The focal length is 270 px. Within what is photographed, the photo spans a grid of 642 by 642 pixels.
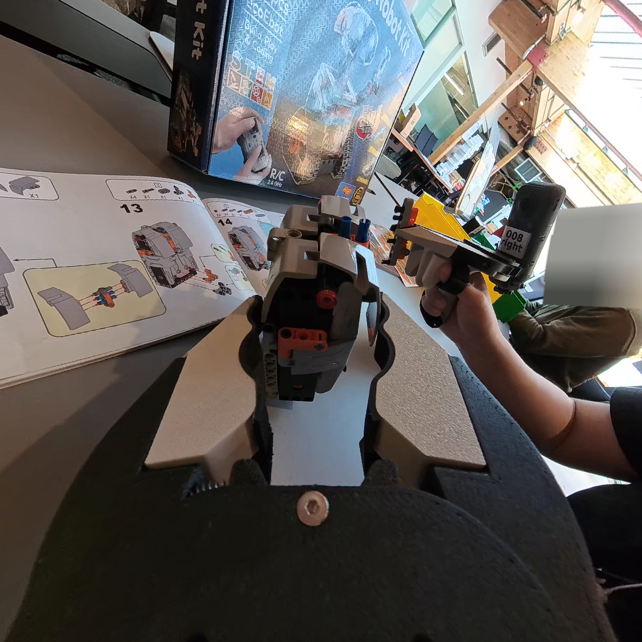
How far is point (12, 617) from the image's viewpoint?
8.4 cm

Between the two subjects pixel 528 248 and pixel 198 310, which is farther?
pixel 528 248

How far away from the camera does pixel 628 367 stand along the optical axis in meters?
3.58

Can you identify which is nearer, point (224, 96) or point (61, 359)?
point (61, 359)

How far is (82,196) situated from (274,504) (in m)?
0.22

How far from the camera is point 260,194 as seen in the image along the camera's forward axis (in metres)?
0.33

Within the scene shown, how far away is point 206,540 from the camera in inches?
1.82

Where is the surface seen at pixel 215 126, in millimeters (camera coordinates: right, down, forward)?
(-87, -160, 221)

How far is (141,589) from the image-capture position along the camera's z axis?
1.62 inches

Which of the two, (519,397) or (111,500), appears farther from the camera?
(519,397)

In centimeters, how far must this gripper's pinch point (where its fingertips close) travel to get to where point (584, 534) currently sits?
39.4

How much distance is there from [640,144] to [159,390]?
724.3 cm

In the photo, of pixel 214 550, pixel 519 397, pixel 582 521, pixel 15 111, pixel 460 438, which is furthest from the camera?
pixel 519 397

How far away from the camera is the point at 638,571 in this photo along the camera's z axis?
23.9 centimetres

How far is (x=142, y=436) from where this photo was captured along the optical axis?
67 mm

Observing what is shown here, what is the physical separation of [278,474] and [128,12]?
229.5 centimetres

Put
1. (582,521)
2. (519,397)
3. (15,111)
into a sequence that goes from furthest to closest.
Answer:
(519,397) > (582,521) > (15,111)

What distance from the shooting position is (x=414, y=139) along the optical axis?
4.41 meters

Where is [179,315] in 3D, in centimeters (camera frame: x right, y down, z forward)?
(-8.8, -0.3, 16.8)

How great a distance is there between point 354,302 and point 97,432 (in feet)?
0.42

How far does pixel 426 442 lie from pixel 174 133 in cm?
30.6

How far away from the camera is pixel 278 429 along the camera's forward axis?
178mm

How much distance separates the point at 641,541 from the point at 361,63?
551mm

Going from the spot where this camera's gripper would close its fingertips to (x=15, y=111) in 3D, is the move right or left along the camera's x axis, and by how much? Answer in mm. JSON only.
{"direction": "left", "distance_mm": 199}

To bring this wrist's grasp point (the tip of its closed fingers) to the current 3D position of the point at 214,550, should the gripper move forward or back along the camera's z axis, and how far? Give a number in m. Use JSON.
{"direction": "back", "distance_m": 0.108}

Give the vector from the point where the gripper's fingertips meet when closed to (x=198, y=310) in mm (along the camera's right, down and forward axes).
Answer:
(-80, 7, 23)

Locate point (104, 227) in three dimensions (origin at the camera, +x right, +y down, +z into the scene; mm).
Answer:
(-135, -58, 168)
